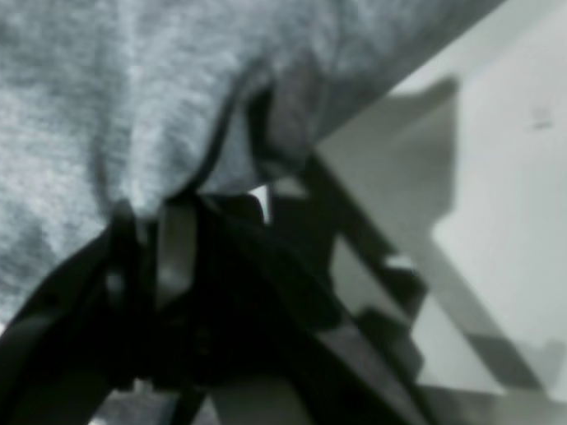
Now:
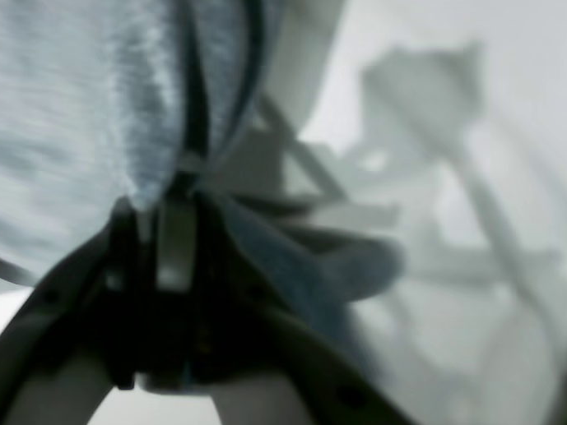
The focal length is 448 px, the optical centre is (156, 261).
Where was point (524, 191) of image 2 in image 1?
out of view
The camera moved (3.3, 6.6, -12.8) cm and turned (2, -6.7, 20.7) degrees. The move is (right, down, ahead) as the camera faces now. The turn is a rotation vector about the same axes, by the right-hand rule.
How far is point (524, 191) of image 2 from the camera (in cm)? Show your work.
Same point in image 1: out of view, so can't triangulate
Depth: about 19.0 cm
